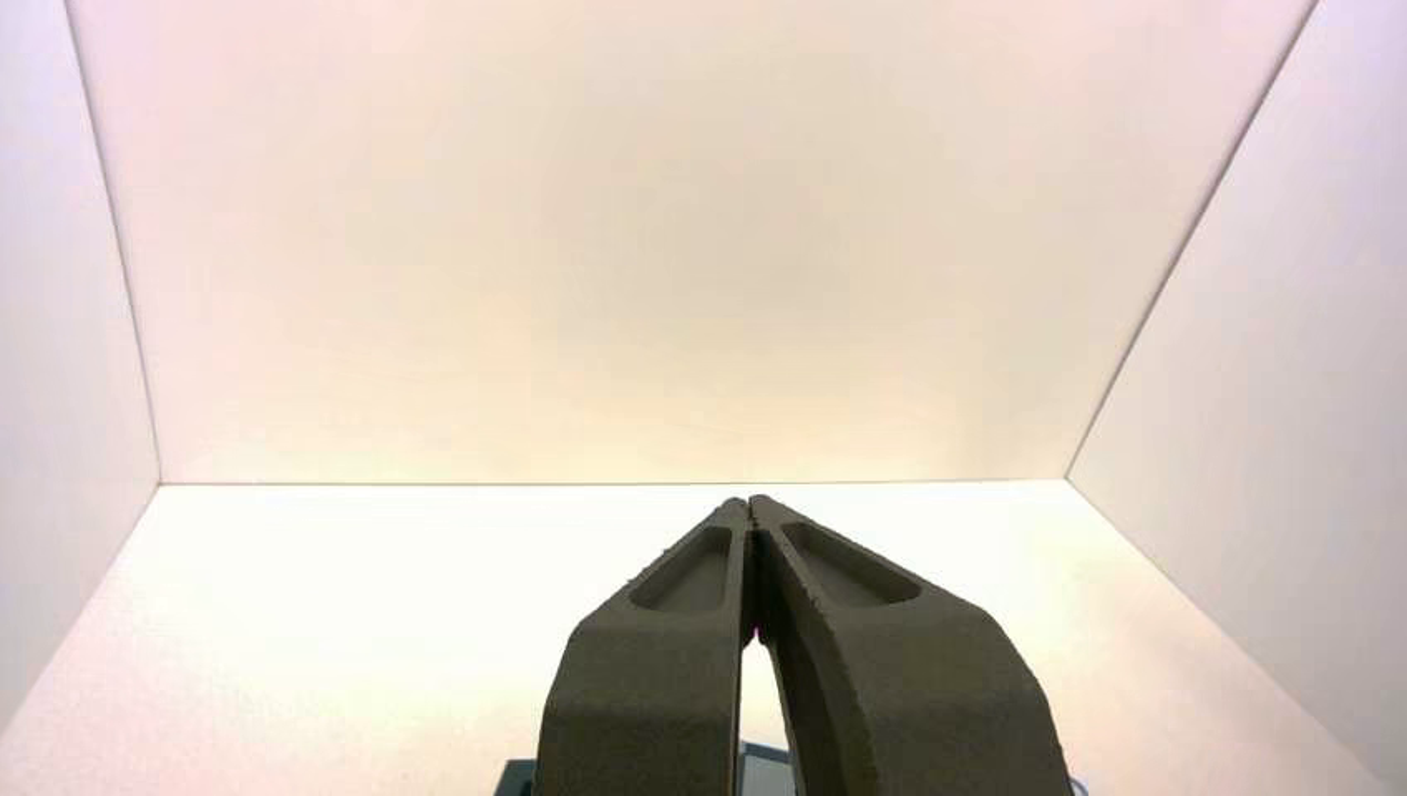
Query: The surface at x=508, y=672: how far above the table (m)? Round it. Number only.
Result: 0.00
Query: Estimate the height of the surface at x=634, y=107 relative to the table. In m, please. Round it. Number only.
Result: 0.41
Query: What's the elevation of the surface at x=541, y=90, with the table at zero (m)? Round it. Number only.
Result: 0.42
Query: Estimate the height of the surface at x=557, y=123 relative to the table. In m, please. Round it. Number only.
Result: 0.39
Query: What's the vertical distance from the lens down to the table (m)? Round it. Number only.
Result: 0.52
